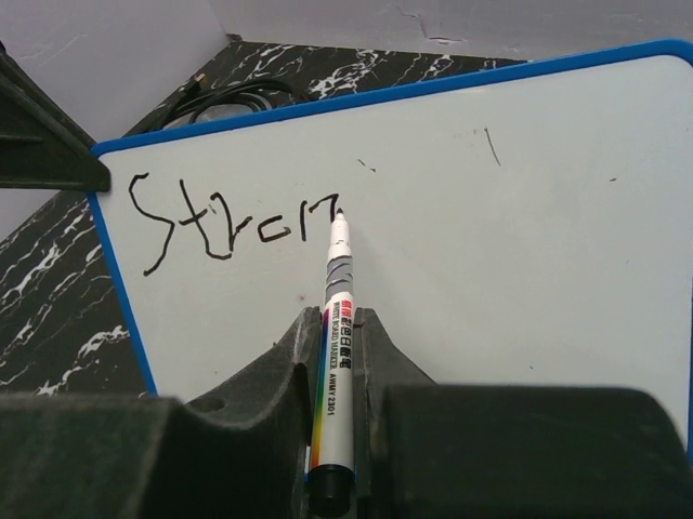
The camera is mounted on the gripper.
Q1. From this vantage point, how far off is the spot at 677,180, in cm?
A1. 19.4 cm

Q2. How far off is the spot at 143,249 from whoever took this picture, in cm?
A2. 25.4 cm

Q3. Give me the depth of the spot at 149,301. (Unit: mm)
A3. 261 mm

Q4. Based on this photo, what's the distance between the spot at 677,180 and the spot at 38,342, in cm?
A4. 50.9 cm

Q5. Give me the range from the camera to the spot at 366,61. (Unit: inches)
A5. 24.6 in

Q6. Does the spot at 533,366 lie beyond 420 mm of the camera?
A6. no

